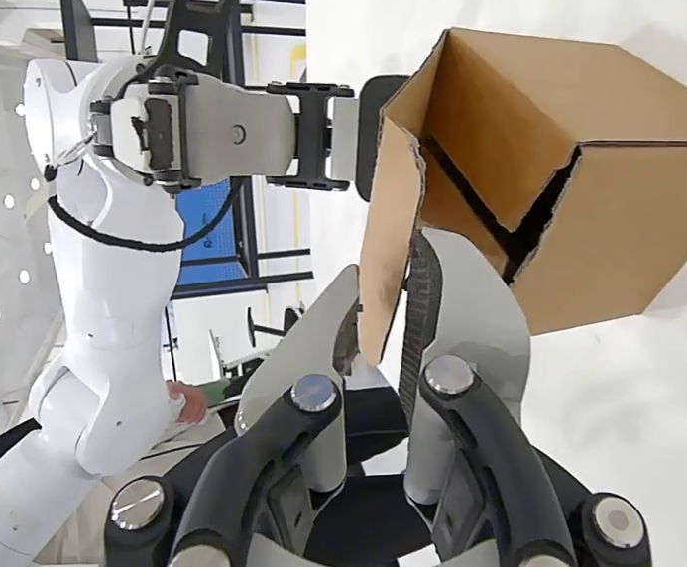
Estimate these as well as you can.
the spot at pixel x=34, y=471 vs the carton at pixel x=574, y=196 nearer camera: the carton at pixel x=574, y=196
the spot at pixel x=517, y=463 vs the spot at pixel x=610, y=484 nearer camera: the spot at pixel x=517, y=463
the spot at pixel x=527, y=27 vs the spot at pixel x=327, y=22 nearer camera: the spot at pixel x=527, y=27
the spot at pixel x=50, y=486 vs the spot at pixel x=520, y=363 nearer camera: the spot at pixel x=520, y=363
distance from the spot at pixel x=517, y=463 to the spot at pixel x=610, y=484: 19.0 centimeters
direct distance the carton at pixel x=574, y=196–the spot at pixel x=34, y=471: 51.2 centimeters
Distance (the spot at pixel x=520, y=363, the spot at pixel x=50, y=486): 50.3 centimeters
